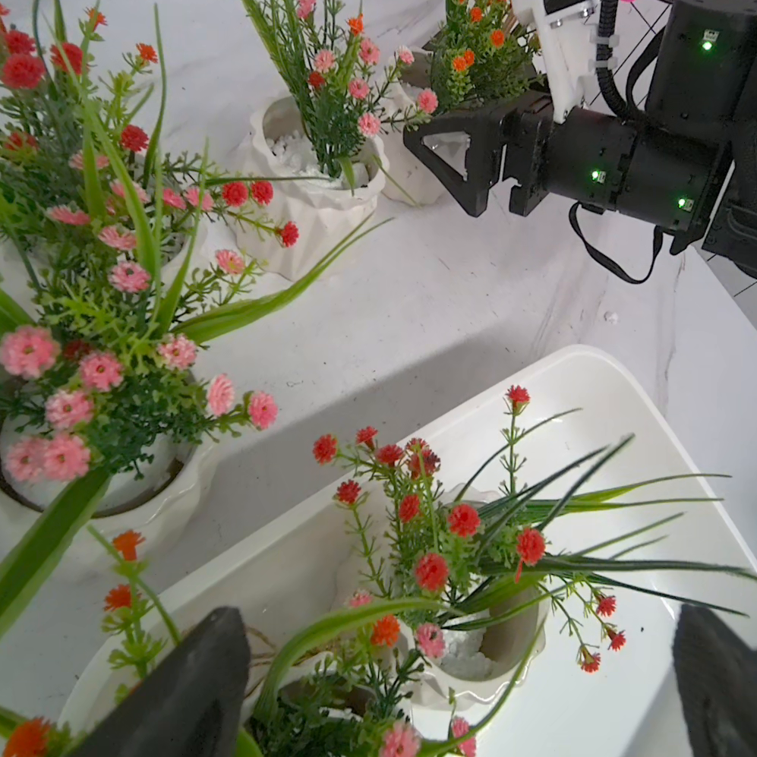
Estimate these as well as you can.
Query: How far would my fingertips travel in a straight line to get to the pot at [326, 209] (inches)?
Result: It measures 9.8in.
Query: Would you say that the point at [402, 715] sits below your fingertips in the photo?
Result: Yes.
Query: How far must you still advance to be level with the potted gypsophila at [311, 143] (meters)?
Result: About 0.251m along the axis.
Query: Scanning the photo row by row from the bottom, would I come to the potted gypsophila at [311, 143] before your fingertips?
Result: No.
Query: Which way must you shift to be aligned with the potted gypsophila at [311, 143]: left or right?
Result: Left.
